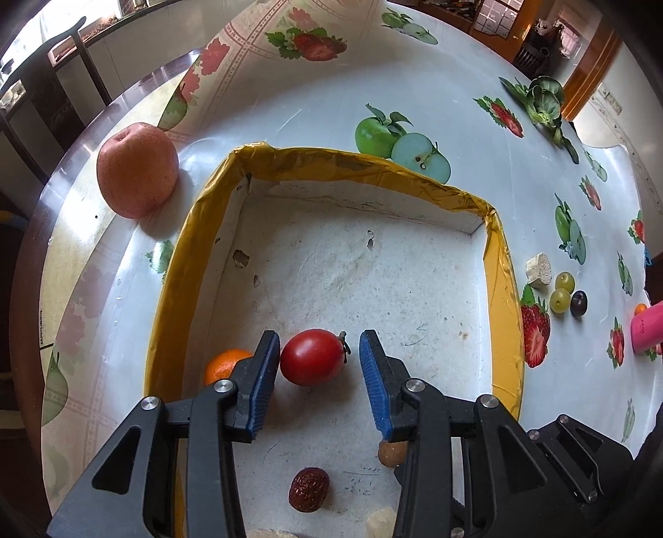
<question>Which is at less depth: the red tomato at 313,362 or the spot at 146,331?</question>
<answer>The red tomato at 313,362</answer>
<question>Which is at less depth: the orange at 223,366 or the large apple at 137,169?</question>
<answer>The orange</answer>
<question>Which is at less depth: the yellow-rimmed tray at 503,289 or the beige chunk at 538,271?</question>
<answer>The yellow-rimmed tray</answer>
<question>Which is at less depth: the spot at 486,179 or the spot at 229,292?</question>
<answer>The spot at 229,292</answer>
<question>Which is at less depth: the spot at 272,255 or the spot at 467,411?</question>
<answer>The spot at 467,411</answer>
